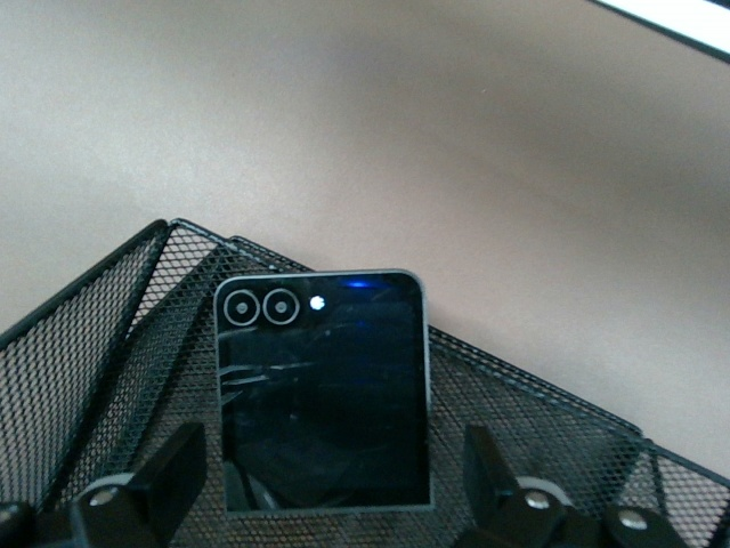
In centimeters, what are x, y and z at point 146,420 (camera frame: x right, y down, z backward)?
(-11.6, 7.6, -22.9)

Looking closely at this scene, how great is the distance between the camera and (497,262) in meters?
0.233

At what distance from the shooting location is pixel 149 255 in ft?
0.510

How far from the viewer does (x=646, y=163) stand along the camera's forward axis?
0.766ft

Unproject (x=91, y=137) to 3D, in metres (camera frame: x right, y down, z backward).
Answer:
(-0.147, -0.074, -0.233)

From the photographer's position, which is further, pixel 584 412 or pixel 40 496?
pixel 584 412

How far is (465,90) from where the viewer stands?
9.18 inches

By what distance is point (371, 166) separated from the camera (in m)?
0.233

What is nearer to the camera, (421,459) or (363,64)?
(421,459)

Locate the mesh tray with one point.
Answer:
[92, 330]

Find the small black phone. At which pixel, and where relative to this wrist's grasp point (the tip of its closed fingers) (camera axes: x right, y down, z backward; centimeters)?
(323,391), offset (-0.5, -2.0, 1.1)

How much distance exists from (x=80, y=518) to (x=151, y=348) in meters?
0.111

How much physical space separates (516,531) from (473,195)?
0.562 ft

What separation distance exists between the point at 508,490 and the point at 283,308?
0.290 feet

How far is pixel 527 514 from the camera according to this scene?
0.100m

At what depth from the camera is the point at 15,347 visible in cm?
11.2

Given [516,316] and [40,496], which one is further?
[516,316]

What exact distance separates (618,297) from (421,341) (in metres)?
0.140

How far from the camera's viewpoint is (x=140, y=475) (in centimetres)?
11.6
